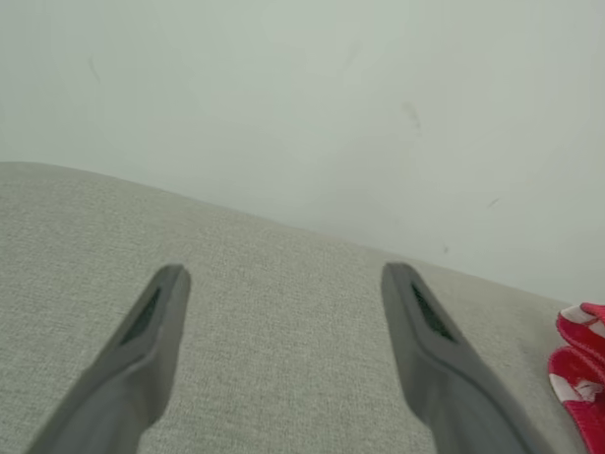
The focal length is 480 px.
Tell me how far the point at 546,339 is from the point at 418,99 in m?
0.344

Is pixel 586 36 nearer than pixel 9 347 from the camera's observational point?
No

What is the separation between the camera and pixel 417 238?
700 millimetres

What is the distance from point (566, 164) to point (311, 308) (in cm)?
47.9

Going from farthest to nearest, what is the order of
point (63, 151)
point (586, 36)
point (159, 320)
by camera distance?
point (63, 151) > point (586, 36) > point (159, 320)

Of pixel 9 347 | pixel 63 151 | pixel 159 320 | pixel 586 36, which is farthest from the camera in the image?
pixel 63 151

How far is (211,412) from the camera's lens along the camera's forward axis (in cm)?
23.1

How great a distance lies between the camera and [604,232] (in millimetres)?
683

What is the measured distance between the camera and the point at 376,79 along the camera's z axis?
59.6cm

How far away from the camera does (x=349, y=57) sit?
585 mm

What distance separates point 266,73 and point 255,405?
0.456 metres

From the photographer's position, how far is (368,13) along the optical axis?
22.04 inches

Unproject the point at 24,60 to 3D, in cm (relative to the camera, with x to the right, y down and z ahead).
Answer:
(-37.1, -22.1, 60.8)

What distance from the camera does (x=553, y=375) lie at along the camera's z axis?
314 mm

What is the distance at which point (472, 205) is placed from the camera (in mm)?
671

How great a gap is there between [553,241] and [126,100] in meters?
0.615

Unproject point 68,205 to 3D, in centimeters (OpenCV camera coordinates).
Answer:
(-18.1, -1.6, 36.2)

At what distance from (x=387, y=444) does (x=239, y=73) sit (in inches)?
19.03

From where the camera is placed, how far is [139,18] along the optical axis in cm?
57.5

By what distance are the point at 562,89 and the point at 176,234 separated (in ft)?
1.629

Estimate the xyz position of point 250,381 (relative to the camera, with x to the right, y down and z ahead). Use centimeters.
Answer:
(-2.8, 7.9, 25.2)

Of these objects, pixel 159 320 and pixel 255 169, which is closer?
pixel 159 320
